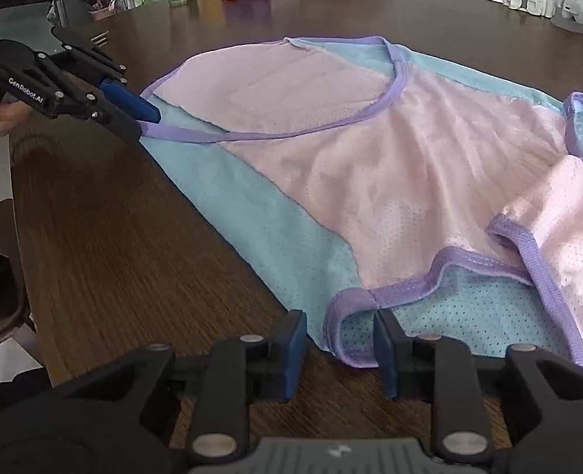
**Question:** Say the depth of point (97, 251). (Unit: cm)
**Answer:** Maybe 23.4 centimeters.

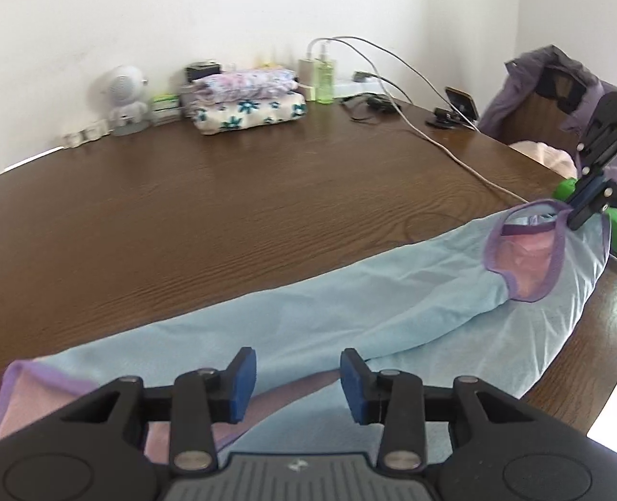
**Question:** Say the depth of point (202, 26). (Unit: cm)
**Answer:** Maybe 60.1 centimeters.

